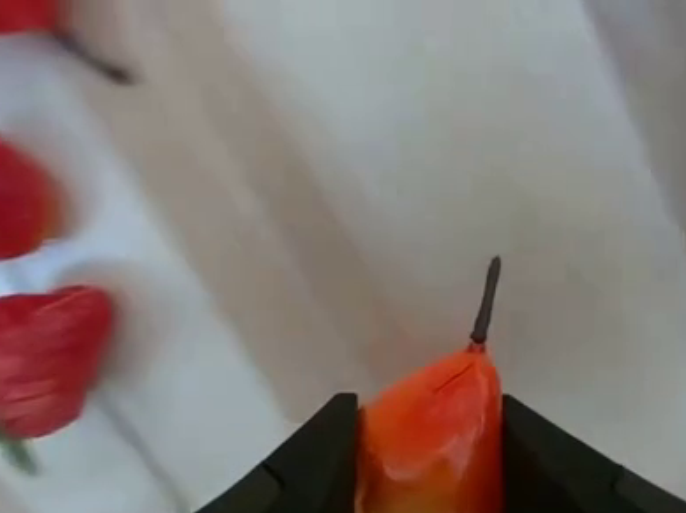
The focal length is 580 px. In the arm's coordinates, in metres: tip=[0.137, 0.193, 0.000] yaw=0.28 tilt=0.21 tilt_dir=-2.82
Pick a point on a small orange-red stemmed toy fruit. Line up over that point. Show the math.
Small orange-red stemmed toy fruit: pixel (432, 453)
Going straight down, the gripper lands at: (424, 418)
Offset right in the picture ≈ 0.003 m
Offset up in the picture ≈ 0.004 m
Picture right, in the arm's axes = (cos(yaw), sin(yaw)) = (cos(0.28), sin(0.28)) = (0.961, 0.276)
Picture up, in the arm's axes = (-sin(yaw), cos(yaw)) = (-0.276, 0.961)
Move = offset right × picture right + offset up × picture up = 0.003 × (0.961, 0.276) + 0.004 × (-0.276, 0.961) = (0.002, 0.005) m
New position = tip + move = (0.137, 0.193) + (0.002, 0.005) = (0.139, 0.198) m
Distance to move = √(0.002² + 0.005²) = 0.005 m
Lined up already (within 0.02 m)? 0.005 < 0.02, so yes
